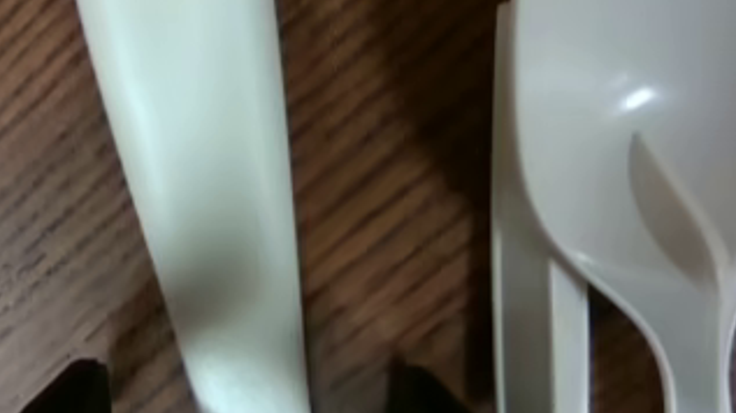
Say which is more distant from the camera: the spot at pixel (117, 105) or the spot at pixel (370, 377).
spot at pixel (370, 377)

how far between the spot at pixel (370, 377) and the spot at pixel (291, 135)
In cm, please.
3.4

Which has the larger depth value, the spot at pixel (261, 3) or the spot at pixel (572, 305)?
spot at pixel (572, 305)

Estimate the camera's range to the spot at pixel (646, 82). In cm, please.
8.4

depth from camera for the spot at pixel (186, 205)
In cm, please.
8.6

